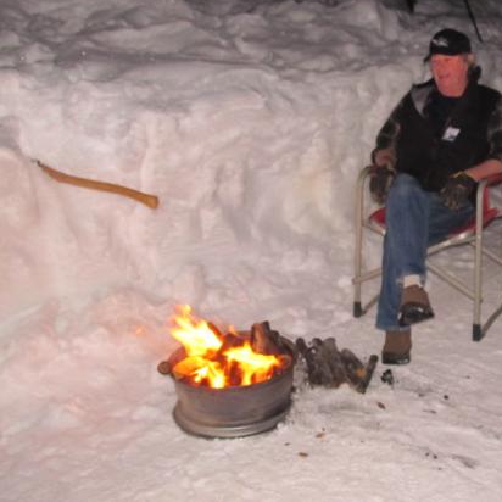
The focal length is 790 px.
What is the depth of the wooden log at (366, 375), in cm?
365.8
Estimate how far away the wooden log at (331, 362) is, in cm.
366.0
